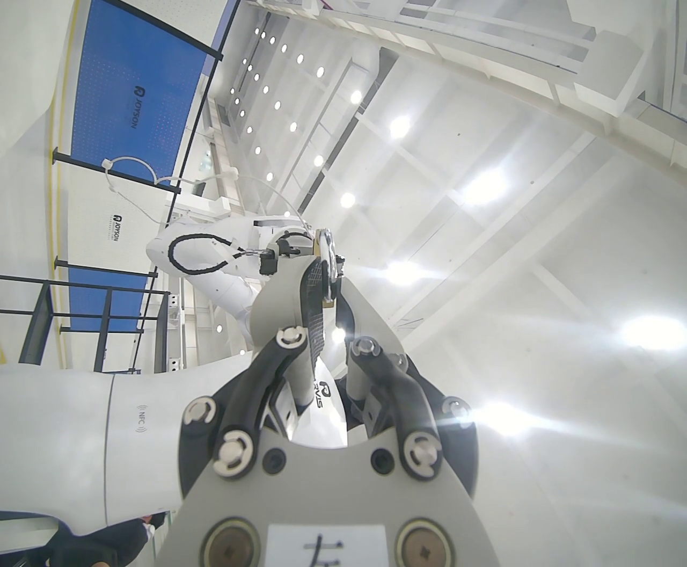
Q1. The spot at pixel (x=286, y=69) and the spot at pixel (x=111, y=342): which is further from the camera?
A1. the spot at pixel (x=286, y=69)

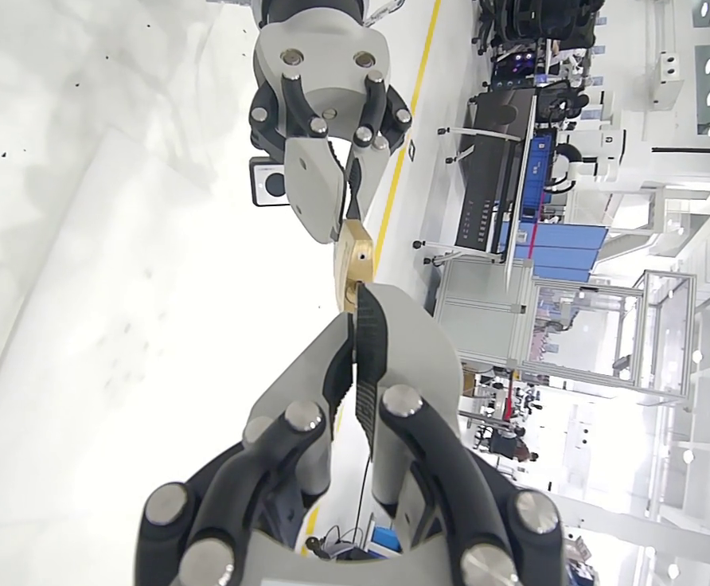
Q2. The spot at pixel (x=603, y=212) and the spot at pixel (x=615, y=171): which is further from the camera?
A2. the spot at pixel (x=603, y=212)

